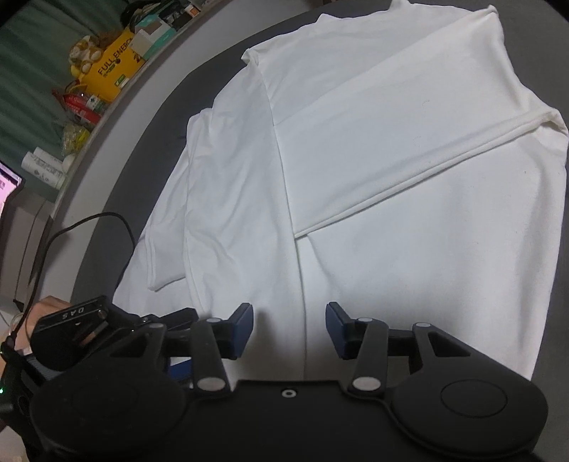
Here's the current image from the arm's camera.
- camera depth of the point at (201, 38): 76.5 centimetres
- the point at (353, 231) camera distance: 17.2 centimetres
- closer to viewer the point at (338, 248) vs the point at (478, 230): The point at (478, 230)
